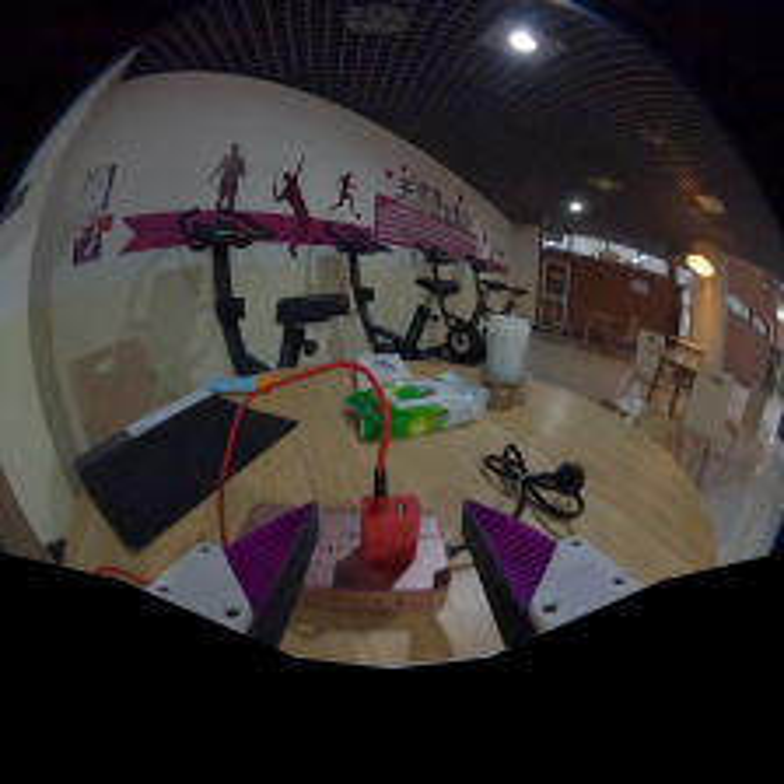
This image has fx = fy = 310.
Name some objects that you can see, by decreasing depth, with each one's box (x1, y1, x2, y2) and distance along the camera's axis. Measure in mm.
- wooden chair: [616, 315, 640, 350], 4838 mm
- exercise bike: [416, 242, 486, 364], 3201 mm
- wooden chair: [626, 329, 665, 392], 2208 mm
- exercise bike: [326, 224, 444, 360], 1939 mm
- wooden chair: [598, 399, 672, 444], 1296 mm
- exercise bike: [178, 206, 350, 374], 1122 mm
- white paper cup: [486, 315, 532, 382], 525 mm
- green wet wipes pack: [343, 374, 490, 441], 429 mm
- black power cord: [448, 444, 584, 560], 334 mm
- black folder: [74, 392, 298, 550], 263 mm
- pink power strip: [242, 504, 452, 612], 175 mm
- red charger: [360, 497, 420, 567], 174 mm

